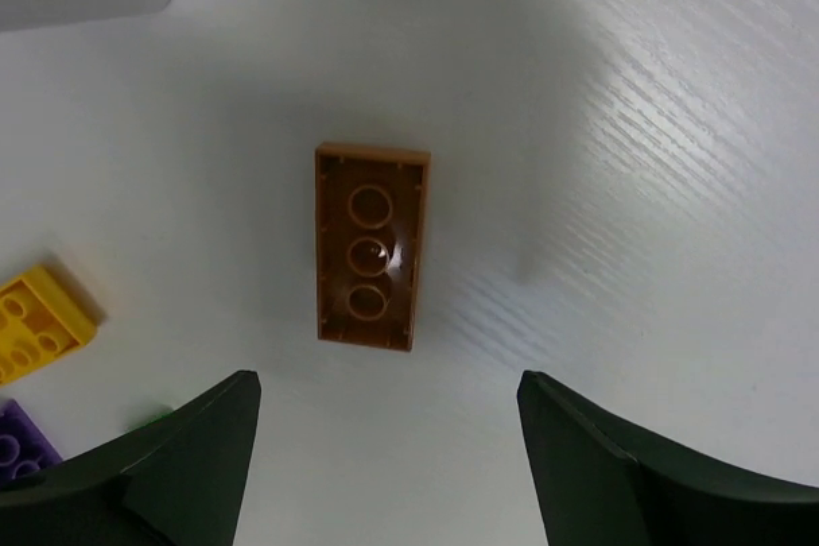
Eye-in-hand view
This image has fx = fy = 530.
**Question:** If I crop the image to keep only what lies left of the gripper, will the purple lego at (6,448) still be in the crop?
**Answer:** Yes.

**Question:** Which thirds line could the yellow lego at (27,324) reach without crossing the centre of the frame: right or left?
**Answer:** Left.

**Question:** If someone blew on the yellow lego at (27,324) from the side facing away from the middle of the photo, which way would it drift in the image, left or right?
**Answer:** Right.

